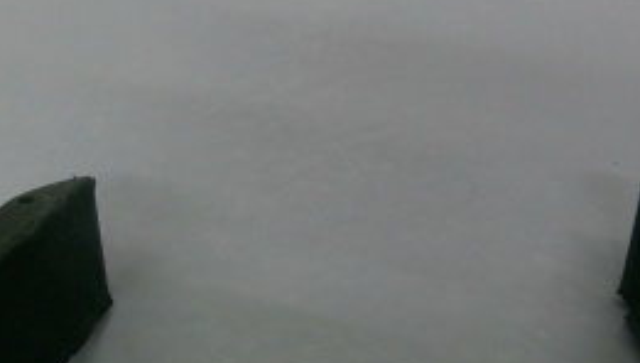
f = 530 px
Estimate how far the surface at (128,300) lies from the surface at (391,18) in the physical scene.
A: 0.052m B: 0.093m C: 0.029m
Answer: B
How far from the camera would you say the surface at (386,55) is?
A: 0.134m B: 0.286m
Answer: A
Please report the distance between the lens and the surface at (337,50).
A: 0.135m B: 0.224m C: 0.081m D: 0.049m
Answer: A
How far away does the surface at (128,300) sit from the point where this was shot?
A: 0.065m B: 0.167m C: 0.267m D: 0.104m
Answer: D
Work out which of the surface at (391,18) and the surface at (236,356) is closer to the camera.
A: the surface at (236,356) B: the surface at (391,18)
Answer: A
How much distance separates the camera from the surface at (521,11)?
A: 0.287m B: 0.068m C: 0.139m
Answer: C
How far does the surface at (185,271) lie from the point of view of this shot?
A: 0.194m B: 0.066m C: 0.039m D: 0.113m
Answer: D
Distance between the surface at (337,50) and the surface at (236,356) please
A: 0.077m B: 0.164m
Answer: A
